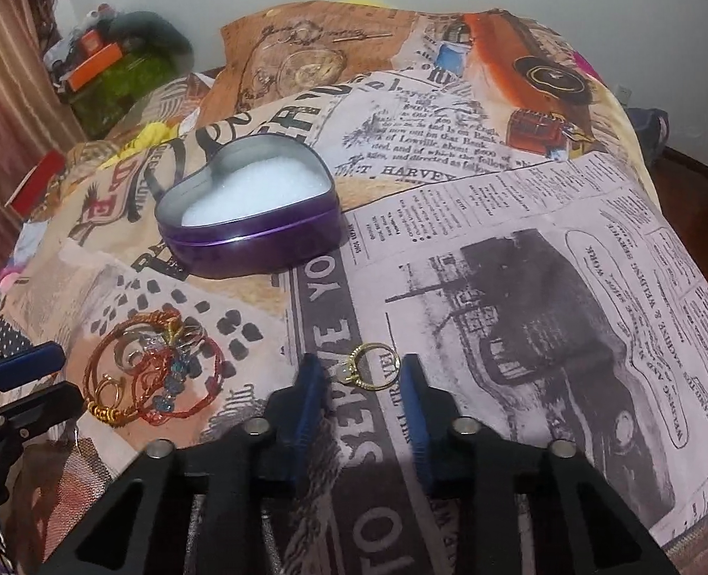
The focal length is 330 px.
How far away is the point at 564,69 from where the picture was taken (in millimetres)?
398

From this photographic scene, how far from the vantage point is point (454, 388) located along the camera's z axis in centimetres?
11.4

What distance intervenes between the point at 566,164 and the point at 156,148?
1.256 feet

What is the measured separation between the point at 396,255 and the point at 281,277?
0.060m

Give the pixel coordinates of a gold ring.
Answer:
(372, 364)

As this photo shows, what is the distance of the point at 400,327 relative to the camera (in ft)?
0.444

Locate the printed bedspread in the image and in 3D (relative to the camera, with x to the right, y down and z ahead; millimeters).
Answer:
(577, 253), at (120, -18, 144)

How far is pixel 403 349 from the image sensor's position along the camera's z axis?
12.9cm

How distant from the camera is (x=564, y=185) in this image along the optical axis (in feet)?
0.596

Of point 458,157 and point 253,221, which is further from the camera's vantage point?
point 458,157

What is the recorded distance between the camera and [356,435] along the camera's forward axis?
105 mm

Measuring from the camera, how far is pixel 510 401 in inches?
4.04

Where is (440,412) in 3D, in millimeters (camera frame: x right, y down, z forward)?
(24, 34, 83)

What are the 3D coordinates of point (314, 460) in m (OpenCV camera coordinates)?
(-0.013, 0.058, 0.098)

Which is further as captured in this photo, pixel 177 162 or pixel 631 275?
pixel 177 162

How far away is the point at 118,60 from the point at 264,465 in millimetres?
1727

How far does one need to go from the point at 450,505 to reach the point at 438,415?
28mm

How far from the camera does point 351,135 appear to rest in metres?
0.239

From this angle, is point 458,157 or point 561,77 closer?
point 458,157

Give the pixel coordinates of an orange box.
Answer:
(98, 63)
